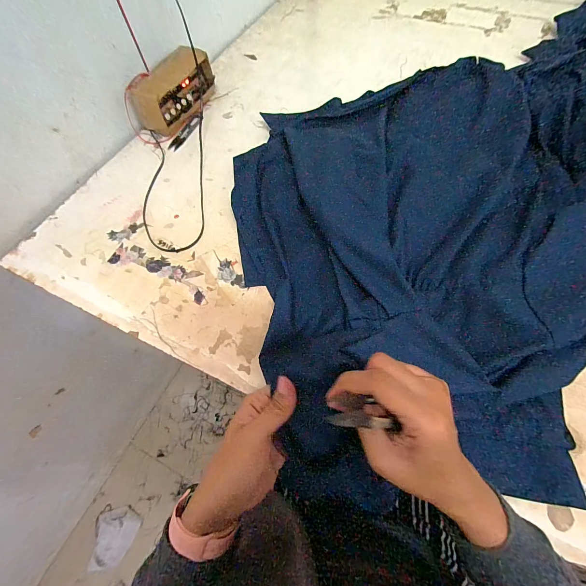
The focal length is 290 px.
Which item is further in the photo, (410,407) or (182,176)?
(182,176)

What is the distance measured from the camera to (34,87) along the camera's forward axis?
17.41 inches

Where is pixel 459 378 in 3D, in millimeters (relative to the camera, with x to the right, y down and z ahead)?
(210, 107, 365)

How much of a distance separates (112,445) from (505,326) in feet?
3.72

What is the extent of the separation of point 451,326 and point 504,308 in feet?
0.22

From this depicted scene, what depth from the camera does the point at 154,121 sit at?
0.58 metres

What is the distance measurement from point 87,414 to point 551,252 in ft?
3.60

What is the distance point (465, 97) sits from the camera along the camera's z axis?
0.50 m

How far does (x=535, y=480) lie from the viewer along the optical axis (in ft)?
1.02

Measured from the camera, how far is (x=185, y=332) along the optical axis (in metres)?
0.42

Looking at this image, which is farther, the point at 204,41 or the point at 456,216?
the point at 204,41

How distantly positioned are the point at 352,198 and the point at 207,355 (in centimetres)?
31.6

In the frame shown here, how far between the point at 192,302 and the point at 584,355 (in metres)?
0.50

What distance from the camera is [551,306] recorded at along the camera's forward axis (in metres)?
0.35

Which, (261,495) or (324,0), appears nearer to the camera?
(261,495)

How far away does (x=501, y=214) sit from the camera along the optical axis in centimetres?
39.9

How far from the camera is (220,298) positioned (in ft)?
1.44

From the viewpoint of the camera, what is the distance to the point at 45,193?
51.7 cm

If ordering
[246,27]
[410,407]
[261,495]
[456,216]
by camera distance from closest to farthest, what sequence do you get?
[410,407], [261,495], [456,216], [246,27]

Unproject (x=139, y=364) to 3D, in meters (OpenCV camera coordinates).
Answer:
(-0.502, 0.234, 0.947)

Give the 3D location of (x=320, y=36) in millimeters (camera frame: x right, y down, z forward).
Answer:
(71, -669, 757)

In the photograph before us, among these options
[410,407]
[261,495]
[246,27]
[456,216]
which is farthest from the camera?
[246,27]

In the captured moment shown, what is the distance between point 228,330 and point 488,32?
957 millimetres
